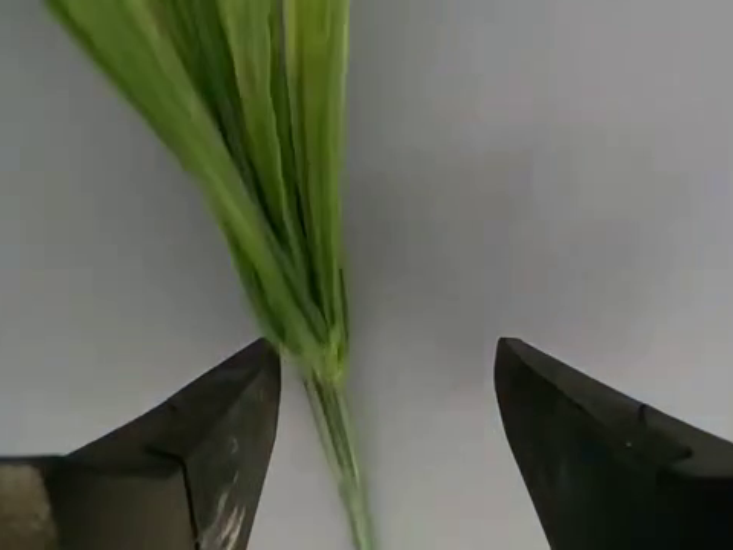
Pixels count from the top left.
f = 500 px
the stem left or right of hand = Left
the stem vertical displacement from TCP boresight, wrist camera = 0.8 centimeters down
